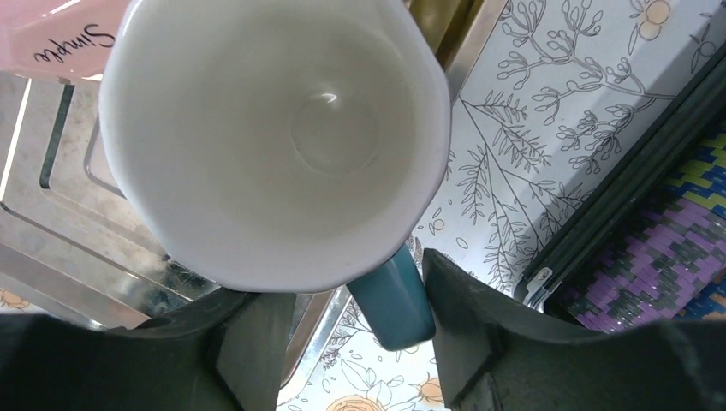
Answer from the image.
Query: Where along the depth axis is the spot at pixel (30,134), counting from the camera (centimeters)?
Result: about 21.1 centimetres
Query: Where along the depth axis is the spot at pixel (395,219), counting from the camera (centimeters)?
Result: about 8.9 centimetres
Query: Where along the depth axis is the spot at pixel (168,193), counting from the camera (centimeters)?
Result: about 9.7 centimetres
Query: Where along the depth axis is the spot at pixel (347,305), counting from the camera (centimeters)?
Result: about 21.2 centimetres
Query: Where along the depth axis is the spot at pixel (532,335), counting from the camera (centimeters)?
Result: about 6.0 centimetres
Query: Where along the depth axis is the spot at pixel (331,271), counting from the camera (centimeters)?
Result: about 9.4 centimetres
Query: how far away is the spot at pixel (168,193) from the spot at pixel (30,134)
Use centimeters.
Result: about 18.7 centimetres
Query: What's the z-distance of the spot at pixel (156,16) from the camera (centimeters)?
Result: about 8.1 centimetres
